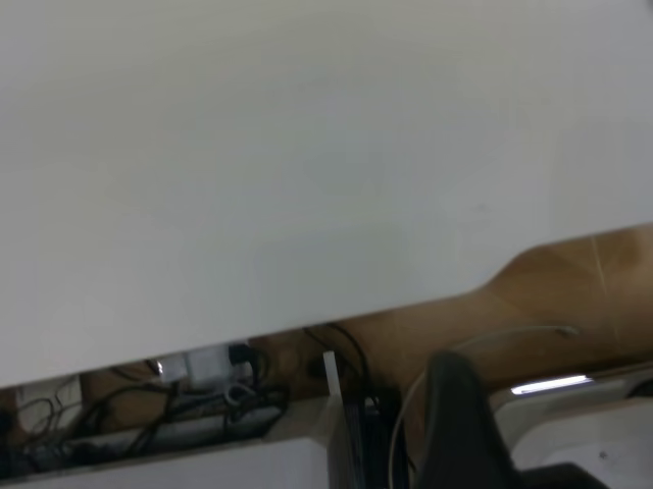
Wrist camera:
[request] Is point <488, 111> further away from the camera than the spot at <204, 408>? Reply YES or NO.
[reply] NO
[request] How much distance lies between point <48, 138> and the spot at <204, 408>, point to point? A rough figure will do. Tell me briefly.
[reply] About 35in apart.
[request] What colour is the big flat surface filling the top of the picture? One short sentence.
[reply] It is a greyish white.
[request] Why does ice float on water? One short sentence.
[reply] Ice floats because it is less dense than liquid water.
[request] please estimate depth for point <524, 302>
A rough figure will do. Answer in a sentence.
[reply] I'd say 50in.
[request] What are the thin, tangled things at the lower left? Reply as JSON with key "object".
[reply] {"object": "cables"}
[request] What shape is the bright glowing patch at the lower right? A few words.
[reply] A thin, slanted bar
